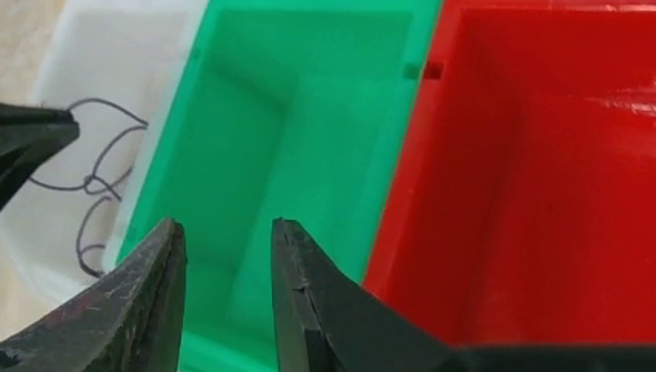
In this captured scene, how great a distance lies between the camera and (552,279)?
0.921 ft

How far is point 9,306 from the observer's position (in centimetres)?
44.8

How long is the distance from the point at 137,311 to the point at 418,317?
0.174 metres

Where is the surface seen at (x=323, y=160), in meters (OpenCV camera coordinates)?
(-0.003, -0.014, 0.350)

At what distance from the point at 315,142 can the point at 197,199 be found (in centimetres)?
7.4

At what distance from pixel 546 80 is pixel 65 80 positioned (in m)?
0.263

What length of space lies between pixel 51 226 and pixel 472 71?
0.877 ft

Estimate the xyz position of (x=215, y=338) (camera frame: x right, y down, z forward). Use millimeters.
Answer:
(-53, 70, 308)

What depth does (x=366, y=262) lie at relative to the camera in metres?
0.236

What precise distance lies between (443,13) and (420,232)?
0.265 ft

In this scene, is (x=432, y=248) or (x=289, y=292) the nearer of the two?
(x=289, y=292)

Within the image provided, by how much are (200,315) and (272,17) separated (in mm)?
151

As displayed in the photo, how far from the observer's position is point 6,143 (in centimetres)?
28.9

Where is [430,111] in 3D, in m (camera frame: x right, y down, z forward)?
(0.035, -0.027, 0.239)

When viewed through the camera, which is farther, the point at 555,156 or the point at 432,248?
the point at 555,156

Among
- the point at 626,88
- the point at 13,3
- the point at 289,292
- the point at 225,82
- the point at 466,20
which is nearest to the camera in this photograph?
the point at 289,292

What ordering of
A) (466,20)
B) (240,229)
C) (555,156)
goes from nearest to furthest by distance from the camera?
1. (466,20)
2. (555,156)
3. (240,229)

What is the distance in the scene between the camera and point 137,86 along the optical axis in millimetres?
425

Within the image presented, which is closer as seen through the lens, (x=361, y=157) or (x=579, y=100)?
(x=579, y=100)

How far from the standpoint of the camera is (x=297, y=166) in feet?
1.168

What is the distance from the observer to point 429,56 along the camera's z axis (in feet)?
0.805

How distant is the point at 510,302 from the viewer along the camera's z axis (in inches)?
11.24

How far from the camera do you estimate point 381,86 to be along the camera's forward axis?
344 mm
